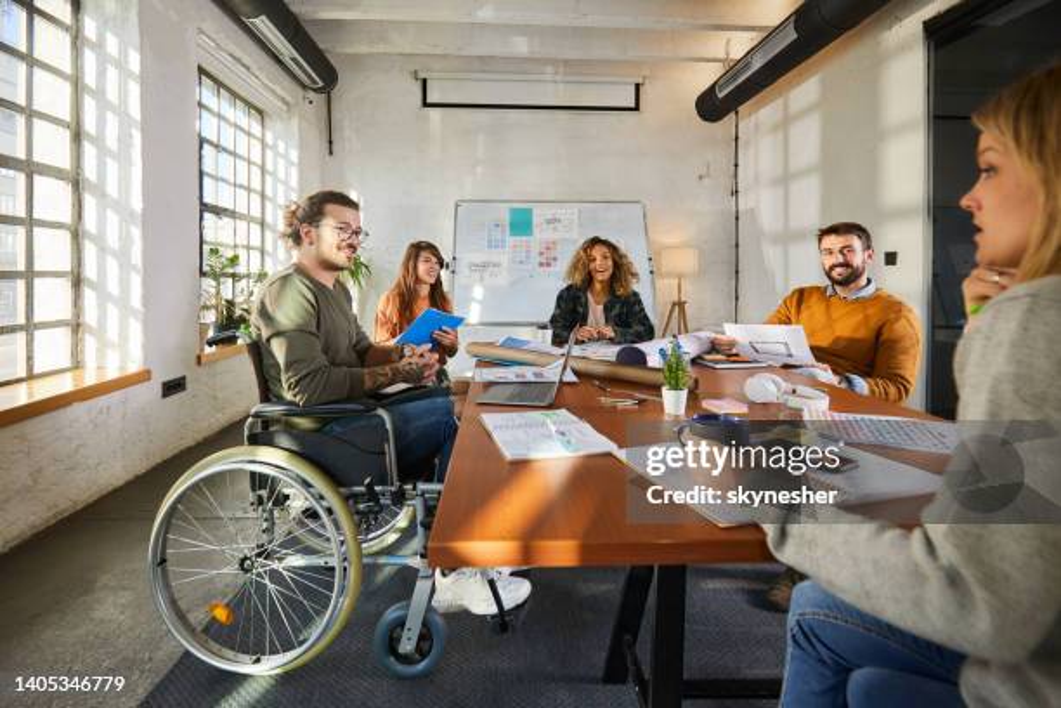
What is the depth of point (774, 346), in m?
2.351
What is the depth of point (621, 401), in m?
1.689
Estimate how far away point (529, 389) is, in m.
1.775
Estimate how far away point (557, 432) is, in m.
1.304
